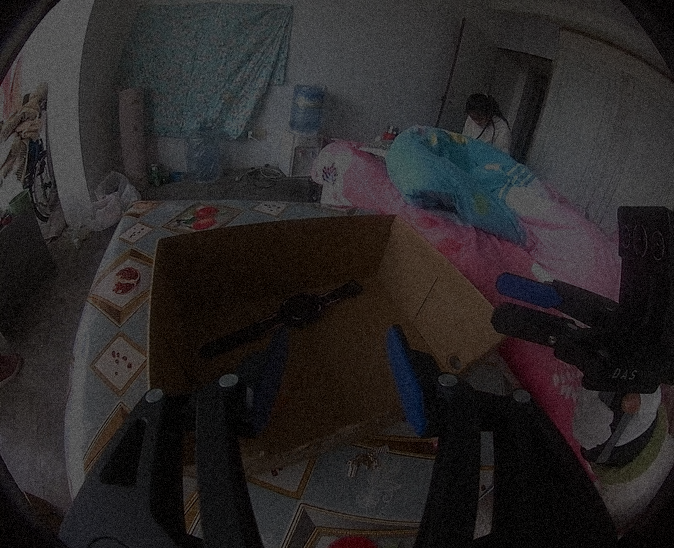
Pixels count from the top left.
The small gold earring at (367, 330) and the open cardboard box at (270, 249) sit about 16.0 centimetres from each other.
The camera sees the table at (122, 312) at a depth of 25.6 centimetres.
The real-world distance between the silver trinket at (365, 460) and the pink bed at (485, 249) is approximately 46.7 centimetres.
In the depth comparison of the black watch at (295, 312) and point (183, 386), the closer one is point (183, 386).
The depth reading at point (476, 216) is 52.4 centimetres.
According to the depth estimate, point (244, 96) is 156.0 centimetres from the camera.
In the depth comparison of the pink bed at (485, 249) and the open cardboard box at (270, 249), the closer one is the open cardboard box.
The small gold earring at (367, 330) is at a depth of 32.8 centimetres.
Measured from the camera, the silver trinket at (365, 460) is 19.9 centimetres away.
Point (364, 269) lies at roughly 39.2 centimetres from the camera.
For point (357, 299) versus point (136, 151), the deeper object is point (136, 151).
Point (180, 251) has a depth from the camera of 24.1 centimetres.
